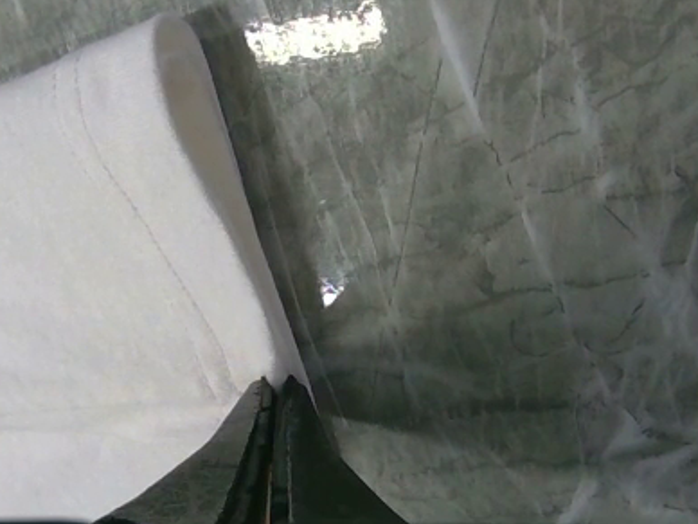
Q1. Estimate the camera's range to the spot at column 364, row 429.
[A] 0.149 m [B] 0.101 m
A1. [A]

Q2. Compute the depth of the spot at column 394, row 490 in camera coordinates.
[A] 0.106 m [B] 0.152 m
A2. [B]

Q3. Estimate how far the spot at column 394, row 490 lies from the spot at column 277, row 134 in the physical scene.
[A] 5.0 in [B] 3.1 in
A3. [B]

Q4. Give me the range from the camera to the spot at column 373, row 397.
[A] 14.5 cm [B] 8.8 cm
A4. [A]

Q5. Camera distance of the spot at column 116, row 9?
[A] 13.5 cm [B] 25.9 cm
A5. [A]

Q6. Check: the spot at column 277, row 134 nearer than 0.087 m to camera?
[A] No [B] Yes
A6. [A]

